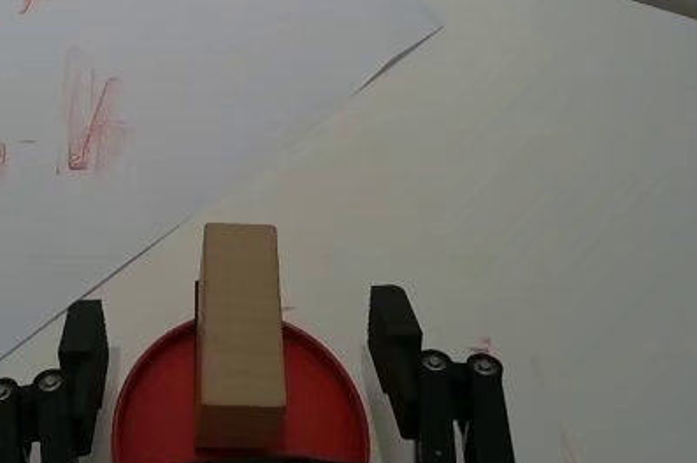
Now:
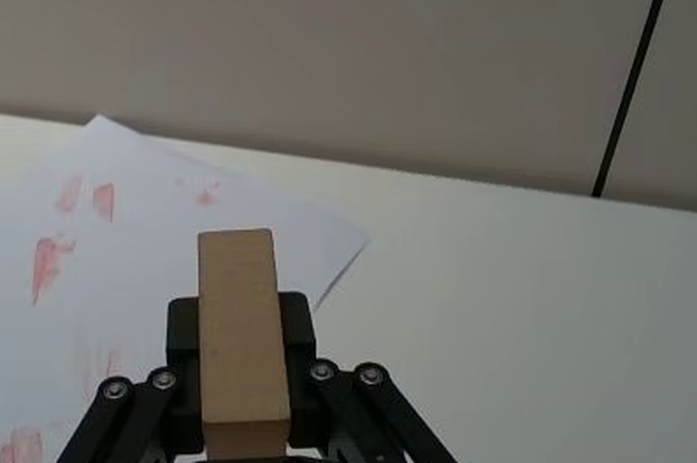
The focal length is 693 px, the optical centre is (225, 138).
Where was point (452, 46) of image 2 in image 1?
out of view
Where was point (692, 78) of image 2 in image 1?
out of view
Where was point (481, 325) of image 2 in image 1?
[566, 141]
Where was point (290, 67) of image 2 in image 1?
out of view
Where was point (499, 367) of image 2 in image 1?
[581, 189]
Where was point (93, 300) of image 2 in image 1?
[97, 23]
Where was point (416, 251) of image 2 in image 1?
[498, 50]
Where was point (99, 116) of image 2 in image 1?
out of view
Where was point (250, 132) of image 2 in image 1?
out of view
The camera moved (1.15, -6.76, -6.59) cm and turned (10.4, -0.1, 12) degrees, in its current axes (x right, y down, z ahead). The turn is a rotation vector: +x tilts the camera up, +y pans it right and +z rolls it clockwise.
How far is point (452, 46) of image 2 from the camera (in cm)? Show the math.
Same point in image 1: out of view, so can't triangulate
Depth by eye ≈ 38.8 cm
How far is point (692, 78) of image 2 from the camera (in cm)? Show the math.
Same point in image 1: out of view, so can't triangulate
Depth by eye ≈ 36.2 cm
